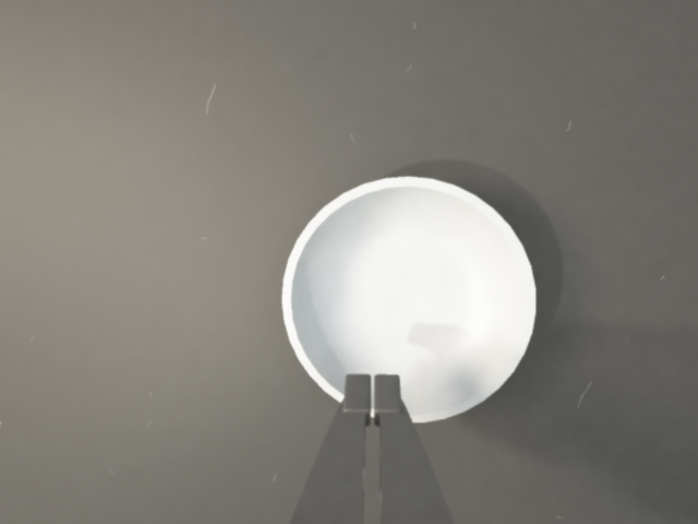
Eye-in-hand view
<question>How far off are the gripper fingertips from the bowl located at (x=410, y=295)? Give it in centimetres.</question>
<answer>Close to 4 centimetres.</answer>
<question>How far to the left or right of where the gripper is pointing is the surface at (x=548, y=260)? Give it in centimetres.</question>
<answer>That's 7 centimetres right.</answer>
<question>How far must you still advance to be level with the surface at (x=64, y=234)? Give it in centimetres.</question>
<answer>The surface at (x=64, y=234) is 6 centimetres ahead.</answer>
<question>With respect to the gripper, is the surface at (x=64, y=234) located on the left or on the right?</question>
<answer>My answer: left.</answer>
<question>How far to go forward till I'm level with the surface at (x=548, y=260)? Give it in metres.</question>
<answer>0.04 metres.</answer>
